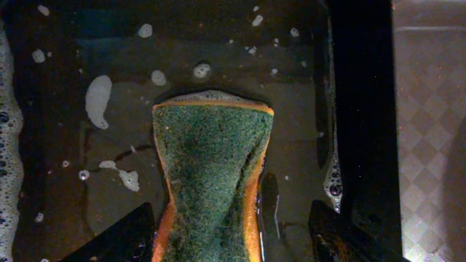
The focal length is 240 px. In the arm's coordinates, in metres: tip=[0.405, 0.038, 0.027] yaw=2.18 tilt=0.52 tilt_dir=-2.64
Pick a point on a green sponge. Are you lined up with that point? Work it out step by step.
Green sponge: at (211, 167)
Spot straight below the gripper: (230, 212)
Error right in the picture: about -0.008 m
Error up in the picture: about 0.018 m
Picture right, in the arm's axes = (cos(yaw), sin(yaw)) = (cos(2.18), sin(2.18)) = (-0.572, 0.820)
Picture up, in the arm's axes = (-sin(yaw), cos(yaw)) = (-0.820, -0.572)
Move = error right * picture right + error up * picture up = -0.008 * (-0.572, 0.820) + 0.018 * (-0.820, -0.572) = (-0.010, -0.017) m
Goal = tip + move = (0.405, 0.038) + (-0.010, -0.017) = (0.395, 0.021) m
Length of the move = sqrt((-0.010)^2 + (-0.017)^2) = 0.01972 m
Lined up (within 0.02 m)? 0.01972 < 0.02, so yes
